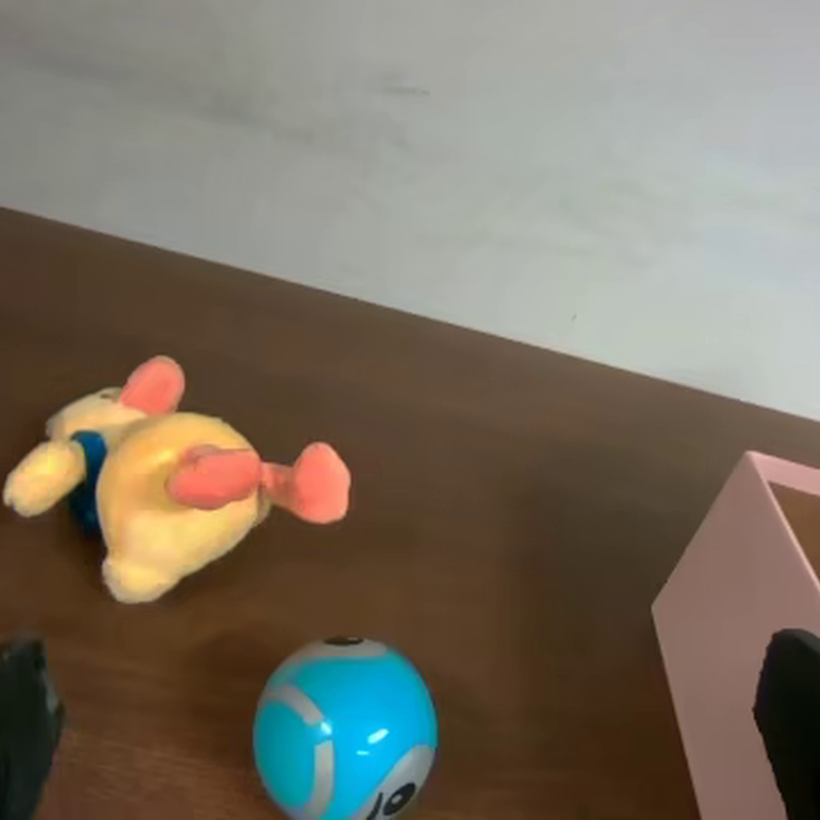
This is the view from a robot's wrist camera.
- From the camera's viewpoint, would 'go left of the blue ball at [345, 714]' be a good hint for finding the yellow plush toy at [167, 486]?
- yes
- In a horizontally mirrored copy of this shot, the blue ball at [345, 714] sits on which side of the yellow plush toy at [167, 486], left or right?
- left
